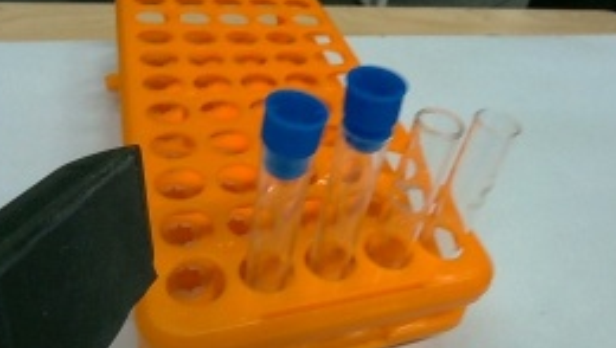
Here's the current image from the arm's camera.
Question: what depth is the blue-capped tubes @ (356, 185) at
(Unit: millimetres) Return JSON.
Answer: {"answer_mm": 151}

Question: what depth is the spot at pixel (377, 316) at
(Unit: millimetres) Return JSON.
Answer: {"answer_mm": 178}

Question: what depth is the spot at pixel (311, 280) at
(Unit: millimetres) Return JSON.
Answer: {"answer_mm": 174}

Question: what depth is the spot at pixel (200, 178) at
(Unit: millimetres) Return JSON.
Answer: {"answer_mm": 202}

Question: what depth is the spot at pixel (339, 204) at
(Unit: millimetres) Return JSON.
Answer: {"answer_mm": 158}

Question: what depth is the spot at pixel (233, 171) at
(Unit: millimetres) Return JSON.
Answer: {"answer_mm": 209}

